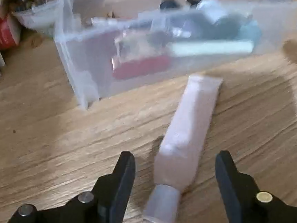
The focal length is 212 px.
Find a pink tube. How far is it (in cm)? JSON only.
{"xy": [189, 134], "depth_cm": 16.5}
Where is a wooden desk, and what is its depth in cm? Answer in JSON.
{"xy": [280, 129], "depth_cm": 17.9}
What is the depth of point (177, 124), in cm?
17.1
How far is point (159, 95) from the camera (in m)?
0.199
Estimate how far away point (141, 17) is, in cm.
14.5
